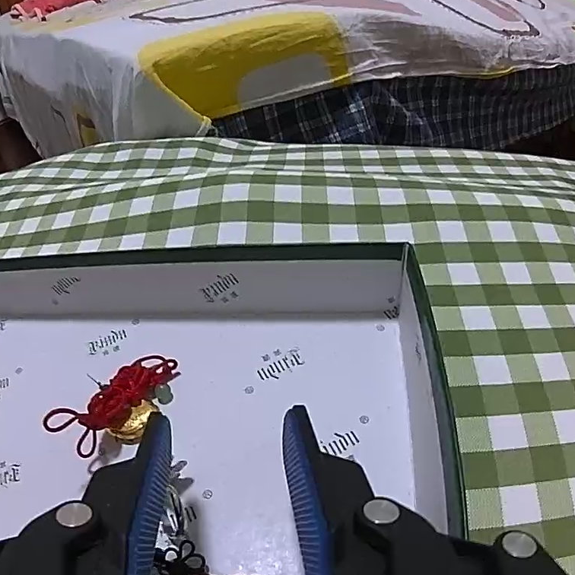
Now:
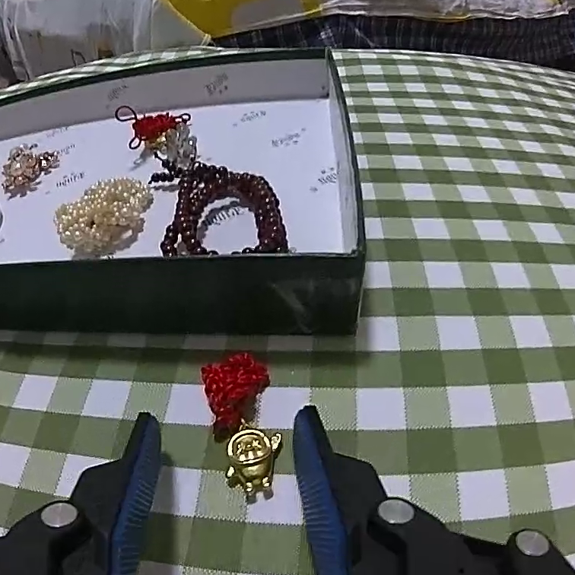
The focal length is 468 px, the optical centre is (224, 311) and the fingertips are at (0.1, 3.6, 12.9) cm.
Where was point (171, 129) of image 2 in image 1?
[144, 401]
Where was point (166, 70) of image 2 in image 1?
[137, 263]
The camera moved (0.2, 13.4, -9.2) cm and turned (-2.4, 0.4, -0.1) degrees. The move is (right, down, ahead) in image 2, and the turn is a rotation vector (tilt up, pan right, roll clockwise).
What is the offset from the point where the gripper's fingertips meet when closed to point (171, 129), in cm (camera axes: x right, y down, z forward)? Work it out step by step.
In image 1: (144, 401)
Lens distortion: small
Without the rotation = (144, 401) rotated by (2.4, -0.4, 0.1) degrees = (141, 381)
Parallax in y = 381 - 129 = 252 px
Pixels from centre = 381 - 311 = 70 px
Depth = (focal length * move down - pixels from centre * move ahead) / parallax = (468 * 13.4 - 70 * (-9.2)) / 252 = (6271.2 - (-644)) / 252 = 6915.2 / 252 = 27.4 cm
Right of the camera ≈ -3.3 cm
Down from the camera ≈ -11.3 cm
Offset = (right, down, depth) - fingertips = (-3.3, -11.3, 27.4) - (0.1, 3.6, 12.9) = (-3.4, -14.9, 14.5) cm
Between the fingers? no
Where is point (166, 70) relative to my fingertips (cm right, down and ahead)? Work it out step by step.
In image 1: (137, 263)
Lens distortion: too large to triangulate
Estimated depth ≈ 28.8 cm
Right of the camera ≈ -3.9 cm
Down from the camera ≈ -16.5 cm
Offset = (right, down, depth) - fingertips = (-3.9, -16.5, 28.8) - (0.1, 3.6, 12.9) = (-4.0, -20.1, 15.9) cm
Between the fingers? no
